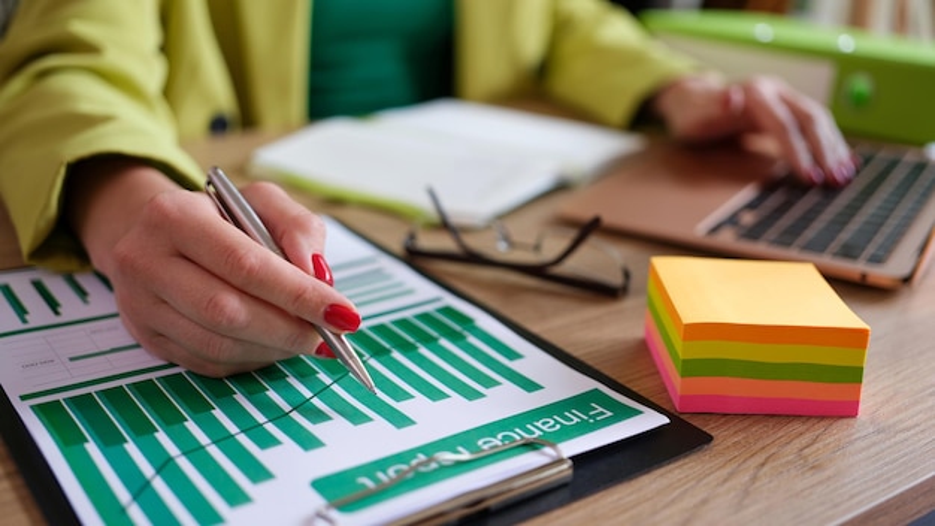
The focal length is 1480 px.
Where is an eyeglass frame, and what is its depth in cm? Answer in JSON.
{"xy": [520, 266], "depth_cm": 81.7}
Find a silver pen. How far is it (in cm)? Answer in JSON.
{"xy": [265, 238], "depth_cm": 68.8}
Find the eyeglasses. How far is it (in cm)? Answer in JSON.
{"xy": [529, 254], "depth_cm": 85.5}
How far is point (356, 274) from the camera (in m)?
0.801
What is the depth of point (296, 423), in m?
0.637
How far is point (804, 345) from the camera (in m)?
0.661
